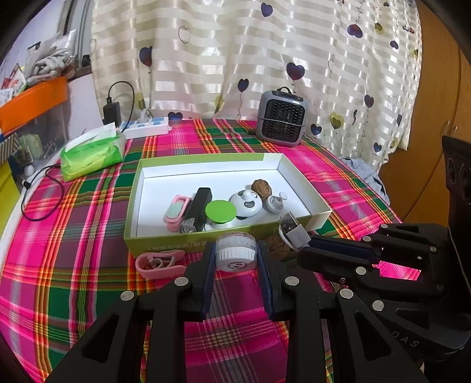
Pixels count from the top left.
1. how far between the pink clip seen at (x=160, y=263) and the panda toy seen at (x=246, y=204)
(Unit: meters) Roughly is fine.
about 0.12 meters
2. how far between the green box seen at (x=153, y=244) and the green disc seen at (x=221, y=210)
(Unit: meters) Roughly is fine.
about 0.08 meters
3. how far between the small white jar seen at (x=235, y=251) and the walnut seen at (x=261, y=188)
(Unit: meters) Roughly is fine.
about 0.15 meters
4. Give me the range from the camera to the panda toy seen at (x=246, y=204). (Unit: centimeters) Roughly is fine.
about 22 centimeters
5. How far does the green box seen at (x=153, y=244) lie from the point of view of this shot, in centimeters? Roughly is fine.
about 16 centimeters
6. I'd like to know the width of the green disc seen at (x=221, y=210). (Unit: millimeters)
about 34 millimeters
